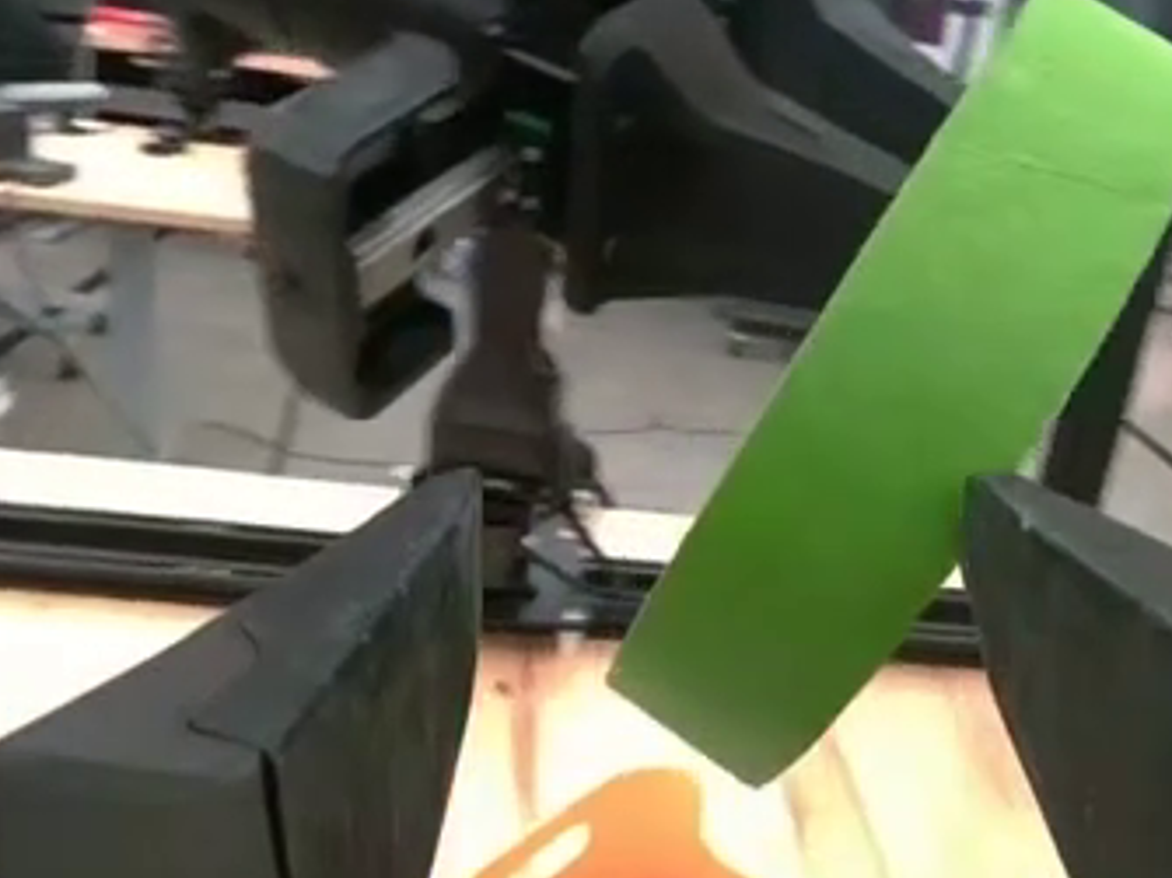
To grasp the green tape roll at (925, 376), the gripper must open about 1.0 inches.
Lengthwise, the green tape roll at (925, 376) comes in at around 3.9 inches.
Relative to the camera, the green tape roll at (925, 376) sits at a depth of 4.4 inches.
